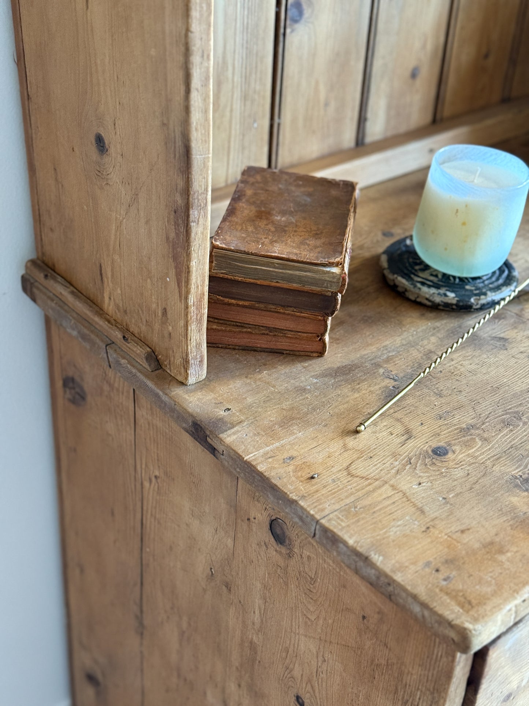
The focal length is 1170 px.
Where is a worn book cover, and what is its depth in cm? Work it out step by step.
Location: (286, 230)
Endpoints: (214, 236), (353, 224)
Size in pixels = √((353 - 214)² + (236 - 224)²) = 140 px
Physical size ≈ 10.8 cm
Depth = focal length · physical size / size in pixels = 1170 · 10.8 / 140 = 90.3 cm
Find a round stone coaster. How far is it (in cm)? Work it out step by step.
Location: (442, 284)
Endpoints: (382, 267), (507, 295)
Size in pixels = √((507 - 382)² + (295 - 267)²) = 128 px
Physical size ≈ 10.8 cm
Depth = focal length · physical size / size in pixels = 1170 · 10.8 / 128 = 98.7 cm
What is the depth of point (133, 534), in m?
1.033
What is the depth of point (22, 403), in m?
1.082
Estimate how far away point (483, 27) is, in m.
1.213
